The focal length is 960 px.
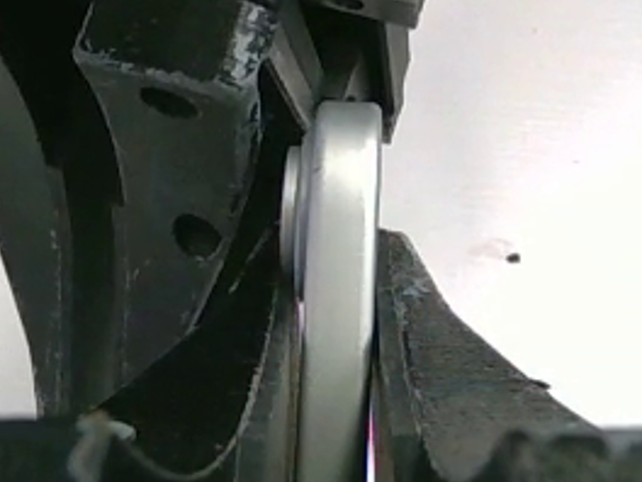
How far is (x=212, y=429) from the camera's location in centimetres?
7.8

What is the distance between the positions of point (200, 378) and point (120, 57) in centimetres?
4.3

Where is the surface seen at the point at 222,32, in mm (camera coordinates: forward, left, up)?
(113, 12, 25)

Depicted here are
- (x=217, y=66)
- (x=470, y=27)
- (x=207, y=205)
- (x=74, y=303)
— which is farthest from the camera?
(x=470, y=27)

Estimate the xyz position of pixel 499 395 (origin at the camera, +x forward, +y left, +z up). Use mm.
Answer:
(86, -16, -13)

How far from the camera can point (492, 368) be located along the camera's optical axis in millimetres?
92

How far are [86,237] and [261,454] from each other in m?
0.094

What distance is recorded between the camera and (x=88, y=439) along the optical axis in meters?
0.036

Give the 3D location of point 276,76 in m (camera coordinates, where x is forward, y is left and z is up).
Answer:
(0.124, 0.006, 0.022)

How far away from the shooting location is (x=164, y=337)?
0.545ft

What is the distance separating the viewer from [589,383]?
39.9 centimetres

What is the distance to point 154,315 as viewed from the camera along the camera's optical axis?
164mm

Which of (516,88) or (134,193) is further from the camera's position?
(516,88)

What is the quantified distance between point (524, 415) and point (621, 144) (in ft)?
1.277

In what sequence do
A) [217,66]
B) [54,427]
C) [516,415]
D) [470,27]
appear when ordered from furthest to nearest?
1. [470,27]
2. [217,66]
3. [516,415]
4. [54,427]

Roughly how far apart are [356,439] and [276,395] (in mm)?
18

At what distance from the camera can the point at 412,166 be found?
0.427m

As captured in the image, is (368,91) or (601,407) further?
(601,407)

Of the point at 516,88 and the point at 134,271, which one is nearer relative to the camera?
the point at 134,271

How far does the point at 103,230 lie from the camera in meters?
0.158

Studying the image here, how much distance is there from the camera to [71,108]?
14.2 centimetres

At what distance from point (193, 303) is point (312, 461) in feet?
0.206
